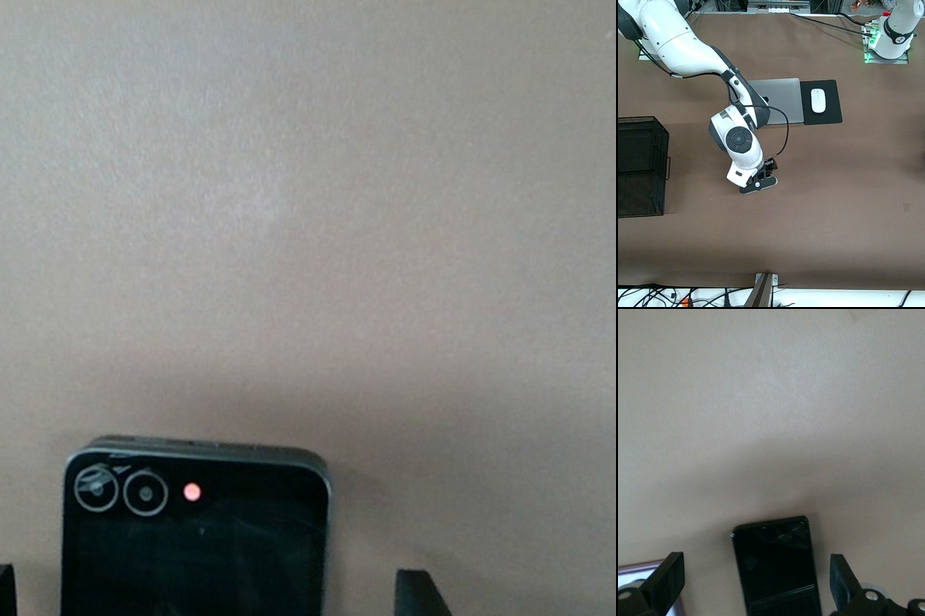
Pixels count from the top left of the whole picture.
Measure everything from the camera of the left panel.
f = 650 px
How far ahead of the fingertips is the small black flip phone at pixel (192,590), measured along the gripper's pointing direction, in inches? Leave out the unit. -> 0.3
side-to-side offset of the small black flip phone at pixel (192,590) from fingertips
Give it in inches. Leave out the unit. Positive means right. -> -0.2
